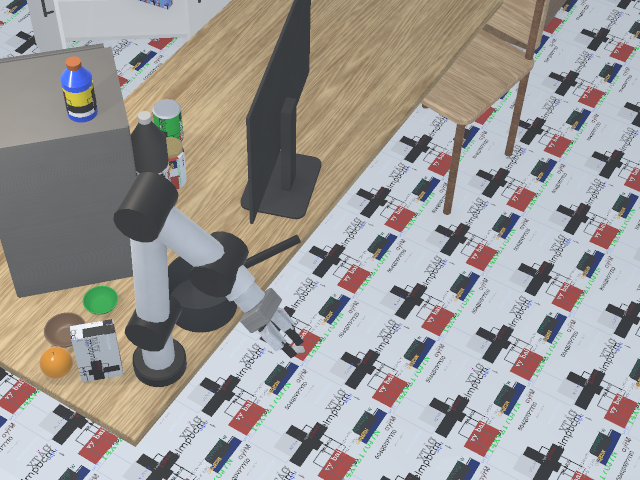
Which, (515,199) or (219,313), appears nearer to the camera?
(219,313)

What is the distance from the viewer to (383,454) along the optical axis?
3347mm

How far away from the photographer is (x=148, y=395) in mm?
2512

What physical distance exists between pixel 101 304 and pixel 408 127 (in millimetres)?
1874

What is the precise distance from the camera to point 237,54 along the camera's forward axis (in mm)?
3255

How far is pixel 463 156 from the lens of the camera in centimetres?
414.8

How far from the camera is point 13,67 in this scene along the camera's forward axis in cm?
247.2

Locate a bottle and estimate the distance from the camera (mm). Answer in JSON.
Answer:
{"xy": [78, 91], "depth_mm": 2302}

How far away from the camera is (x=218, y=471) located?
329.9cm

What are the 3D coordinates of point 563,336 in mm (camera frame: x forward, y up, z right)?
(3637, -309, 779)

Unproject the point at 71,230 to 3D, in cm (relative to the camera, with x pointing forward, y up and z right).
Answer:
(255.0, 2.1, -55.7)

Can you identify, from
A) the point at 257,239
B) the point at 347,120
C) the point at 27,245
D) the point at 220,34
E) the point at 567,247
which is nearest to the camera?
the point at 27,245

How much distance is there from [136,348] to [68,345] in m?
0.15

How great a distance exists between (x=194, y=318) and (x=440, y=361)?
120.3 cm

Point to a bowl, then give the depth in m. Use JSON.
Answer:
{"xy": [61, 328], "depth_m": 2.618}

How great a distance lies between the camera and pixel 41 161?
2370 millimetres

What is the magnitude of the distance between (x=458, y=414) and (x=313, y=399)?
0.44m

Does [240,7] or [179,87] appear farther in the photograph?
[240,7]

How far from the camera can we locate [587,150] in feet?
13.72
